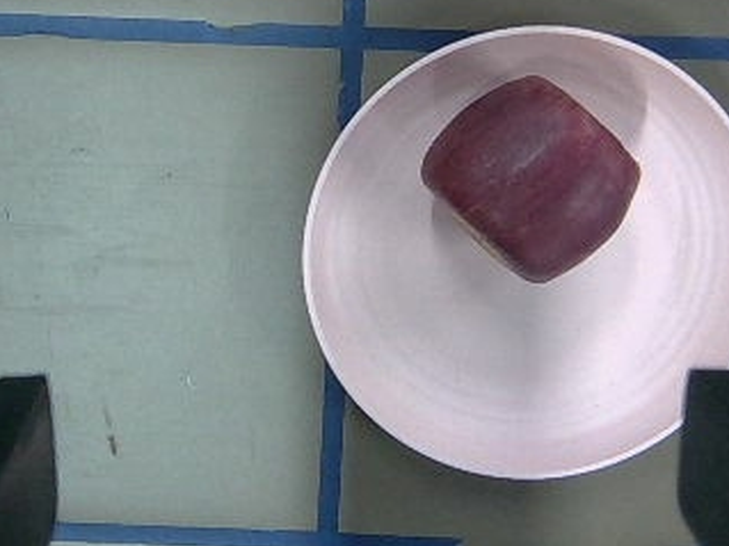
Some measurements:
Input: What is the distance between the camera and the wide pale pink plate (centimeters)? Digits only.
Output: 48.8
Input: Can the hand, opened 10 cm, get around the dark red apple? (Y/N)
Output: Y.
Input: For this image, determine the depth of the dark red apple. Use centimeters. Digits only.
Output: 40.1
